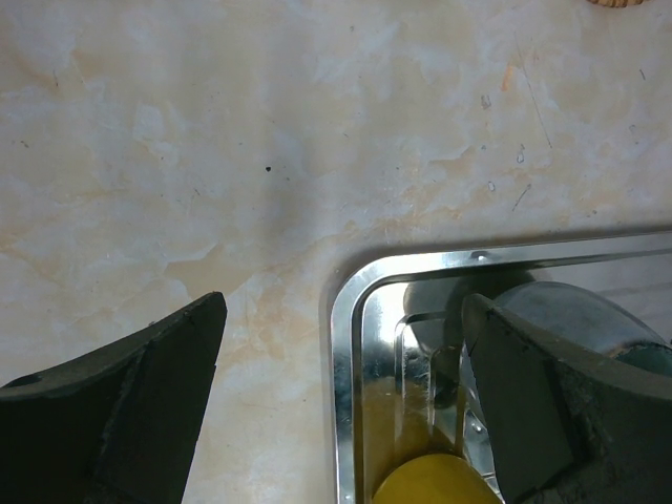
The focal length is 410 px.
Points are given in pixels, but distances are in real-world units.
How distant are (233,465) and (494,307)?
195mm

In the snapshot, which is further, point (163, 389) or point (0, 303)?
point (0, 303)

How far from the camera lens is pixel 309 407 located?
0.245m

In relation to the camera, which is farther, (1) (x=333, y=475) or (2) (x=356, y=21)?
(1) (x=333, y=475)

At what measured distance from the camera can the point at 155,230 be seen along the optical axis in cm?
20.1

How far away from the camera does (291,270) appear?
22.2 cm

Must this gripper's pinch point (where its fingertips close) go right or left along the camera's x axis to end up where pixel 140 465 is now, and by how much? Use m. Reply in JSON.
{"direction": "left", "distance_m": 0.045}

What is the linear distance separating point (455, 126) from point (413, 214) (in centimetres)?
5.3

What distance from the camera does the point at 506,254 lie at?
240 millimetres

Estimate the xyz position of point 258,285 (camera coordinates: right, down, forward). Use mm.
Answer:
(-44, 17, 220)

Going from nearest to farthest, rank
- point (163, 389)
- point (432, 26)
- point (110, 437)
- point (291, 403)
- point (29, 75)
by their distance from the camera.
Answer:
point (110, 437) < point (163, 389) < point (29, 75) < point (432, 26) < point (291, 403)

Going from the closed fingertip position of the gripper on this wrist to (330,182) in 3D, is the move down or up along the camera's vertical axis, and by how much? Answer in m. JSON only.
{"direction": "up", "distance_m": 0.056}

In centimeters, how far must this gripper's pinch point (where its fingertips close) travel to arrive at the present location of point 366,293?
8.4

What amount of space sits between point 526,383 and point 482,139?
0.546ft

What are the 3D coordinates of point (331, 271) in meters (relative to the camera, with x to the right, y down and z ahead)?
(-0.006, 0.010, 0.227)

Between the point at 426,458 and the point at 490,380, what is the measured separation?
17.1 centimetres

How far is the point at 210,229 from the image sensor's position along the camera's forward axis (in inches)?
8.17

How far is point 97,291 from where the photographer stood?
0.202 m

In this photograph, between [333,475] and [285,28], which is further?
[333,475]

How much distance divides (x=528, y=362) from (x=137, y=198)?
18.2 centimetres

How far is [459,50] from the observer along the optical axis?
215 mm

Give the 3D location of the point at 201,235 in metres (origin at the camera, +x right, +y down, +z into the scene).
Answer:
(-0.071, -0.009, 0.207)

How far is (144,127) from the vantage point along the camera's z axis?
0.623 feet

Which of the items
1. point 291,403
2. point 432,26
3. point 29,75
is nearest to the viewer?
point 29,75

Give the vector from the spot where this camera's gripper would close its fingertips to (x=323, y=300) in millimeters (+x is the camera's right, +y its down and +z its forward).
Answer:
(-11, 8, 81)

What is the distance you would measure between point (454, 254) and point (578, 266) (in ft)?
0.308

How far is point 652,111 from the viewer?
250 millimetres
